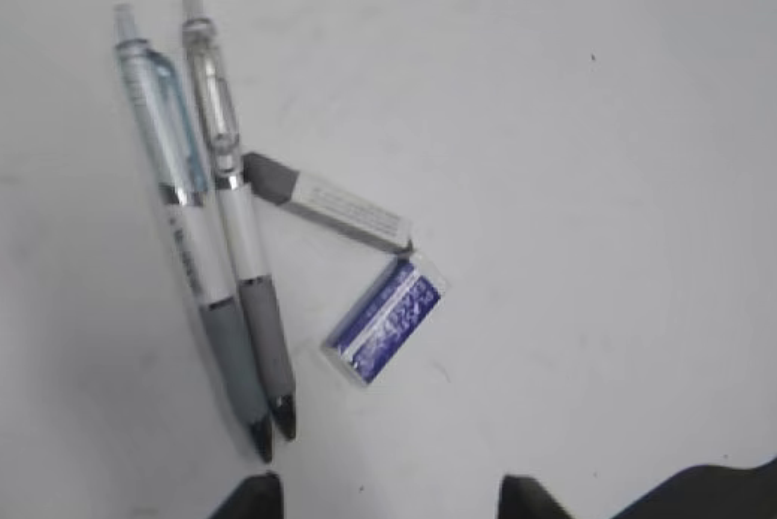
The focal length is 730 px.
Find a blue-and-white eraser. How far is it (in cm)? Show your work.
Position in the image: (408, 290)
Edges: (344, 366), (431, 263)
Size in the image = sqrt((431 - 344)^2 + (366 - 263)^2) = 135 px
True size: about 4.9 cm
Depth = focal length * true size / size in the image = 730 * 4.9 / 135 = 26.5 cm
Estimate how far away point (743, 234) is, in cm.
33.8
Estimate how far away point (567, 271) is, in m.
0.295
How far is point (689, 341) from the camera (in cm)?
32.5
